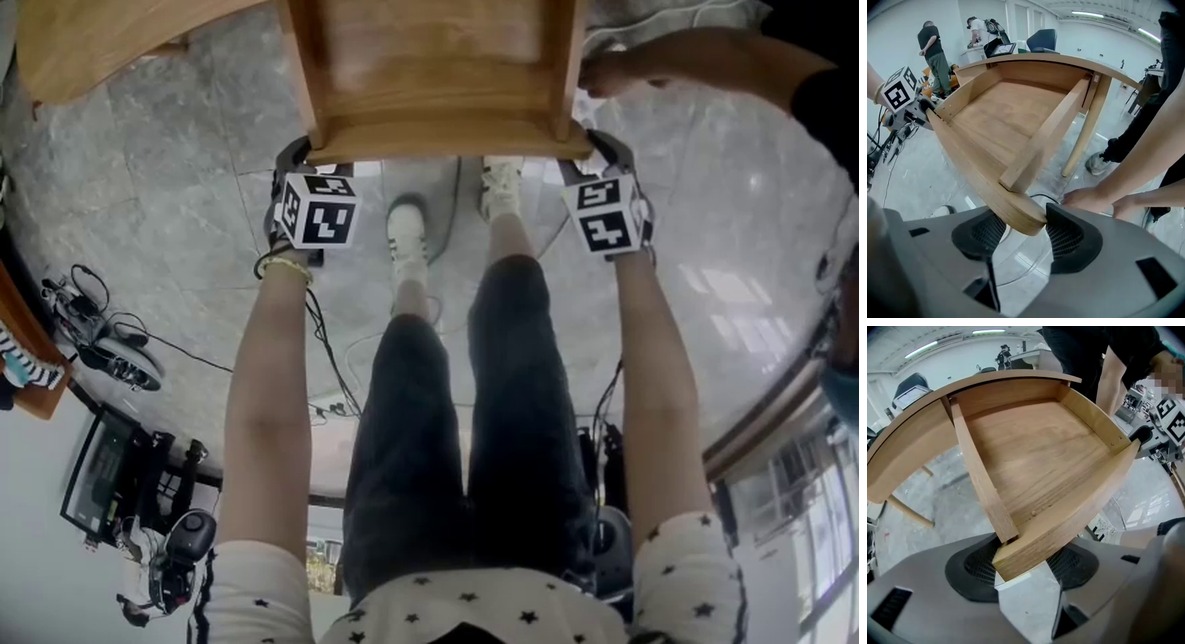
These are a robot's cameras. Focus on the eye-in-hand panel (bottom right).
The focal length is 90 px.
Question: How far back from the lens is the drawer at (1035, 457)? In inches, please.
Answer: about 6.6 inches

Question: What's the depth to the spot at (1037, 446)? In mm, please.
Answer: about 176 millimetres

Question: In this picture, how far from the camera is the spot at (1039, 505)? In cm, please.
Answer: about 14.3 centimetres

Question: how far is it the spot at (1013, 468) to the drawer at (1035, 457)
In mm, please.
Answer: about 47 millimetres

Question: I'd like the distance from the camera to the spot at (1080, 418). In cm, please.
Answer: about 23.6 centimetres

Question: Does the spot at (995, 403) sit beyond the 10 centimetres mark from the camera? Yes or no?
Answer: yes

